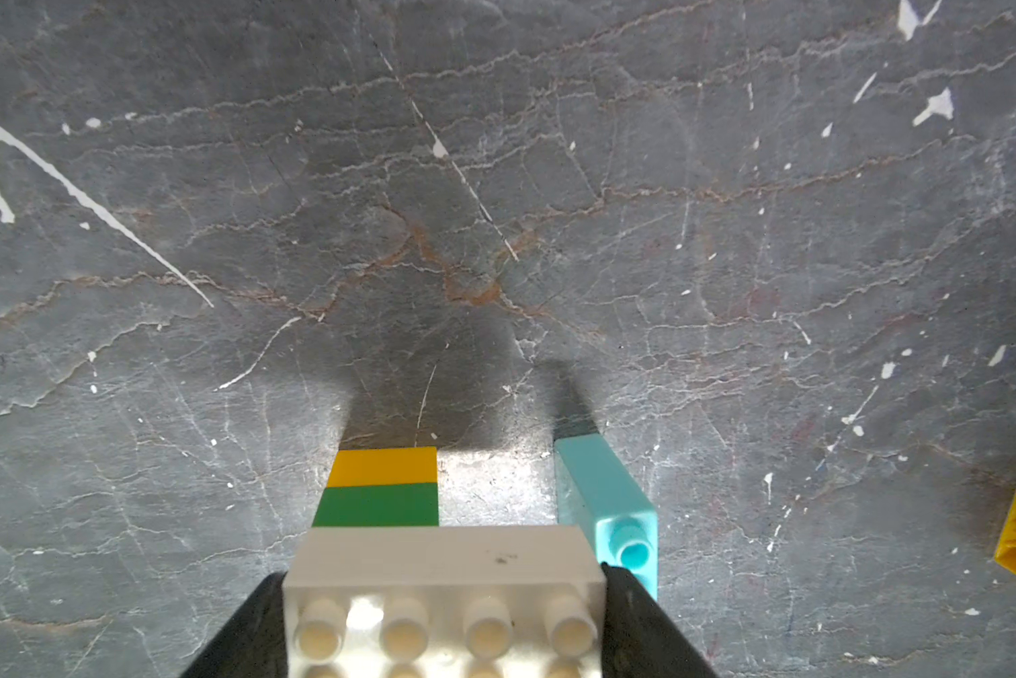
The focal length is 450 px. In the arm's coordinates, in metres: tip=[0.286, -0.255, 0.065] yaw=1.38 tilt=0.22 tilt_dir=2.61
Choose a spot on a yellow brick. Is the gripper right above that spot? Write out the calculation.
Yellow brick: pixel (373, 467)
Going straight down, the gripper lands at: (447, 602)
Gap right in the picture ≈ -0.019 m
Gap up in the picture ≈ 0.007 m
Picture right, in the arm's axes = (cos(yaw), sin(yaw)) = (cos(1.38), sin(1.38)) = (0.190, 0.982)
Picture up, in the arm's axes = (-sin(yaw), cos(yaw)) = (-0.982, 0.190)
Move = gap right · picture right + gap up · picture up = -0.019 · (0.190, 0.982) + 0.007 · (-0.982, 0.190) = (-0.010, -0.017) m
New position = tip + move = (0.286, -0.255) + (-0.010, -0.017) = (0.276, -0.272) m
Length of the move = √((-0.010)² + (-0.017)²) = 0.01972 m
Lined up (within 0.02 m)? 0.01972 < 0.02, so yes
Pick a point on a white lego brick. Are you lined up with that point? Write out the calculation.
White lego brick: pixel (387, 592)
Going straight down, the gripper lands at: (447, 602)
Gap right in the picture ≈ -0.012 m
Gap up in the picture ≈ 0.009 m
Picture right, in the arm's axes = (cos(yaw), sin(yaw)) = (cos(1.38), sin(1.38)) = (0.190, 0.982)
Picture up, in the arm's axes = (-sin(yaw), cos(yaw)) = (-0.982, 0.190)
Move = gap right · picture right + gap up · picture up = -0.012 · (0.190, 0.982) + 0.009 · (-0.982, 0.190) = (-0.011, -0.010) m
New position = tip + move = (0.286, -0.255) + (-0.011, -0.010) = (0.275, -0.265) m
Length of the move = √((-0.011)² + (-0.010)²) = 0.015 m
Lined up (within 0.02 m)? 0.015 < 0.02, so yes
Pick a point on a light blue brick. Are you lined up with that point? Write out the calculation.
Light blue brick: pixel (602, 497)
Going straight down, the gripper lands at: (447, 602)
Gap right in the picture ≈ 0.041 m
Gap up in the picture ≈ 0.008 m
Picture right, in the arm's axes = (cos(yaw), sin(yaw)) = (cos(1.38), sin(1.38)) = (0.190, 0.982)
Picture up, in the arm's axes = (-sin(yaw), cos(yaw)) = (-0.982, 0.190)
Move = gap right · picture right + gap up · picture up = 0.041 · (0.190, 0.982) + 0.008 · (-0.982, 0.190) = (0.000, 0.042) m
New position = tip + move = (0.286, -0.255) + (0.000, 0.042) = (0.286, -0.213) m
Length of the move = √(0.000² + 0.042²) = 0.042 m
Lined up (within 0.02 m)? 0.042 ≥ 0.02, so no
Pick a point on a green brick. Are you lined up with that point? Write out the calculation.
Green brick: pixel (373, 506)
Going straight down, the gripper lands at: (447, 602)
Gap right in the picture ≈ -0.017 m
Gap up in the picture ≈ 0.005 m
Picture right, in the arm's axes = (cos(yaw), sin(yaw)) = (cos(1.38), sin(1.38)) = (0.190, 0.982)
Picture up, in the arm's axes = (-sin(yaw), cos(yaw)) = (-0.982, 0.190)
Move = gap right · picture right + gap up · picture up = -0.017 · (0.190, 0.982) + 0.005 · (-0.982, 0.190) = (-0.008, -0.016) m
New position = tip + move = (0.286, -0.255) + (-0.008, -0.016) = (0.278, -0.271) m
Length of the move = √((-0.008)² + (-0.016)²) = 0.018 m
Lined up (within 0.02 m)? 0.018 < 0.02, so yes
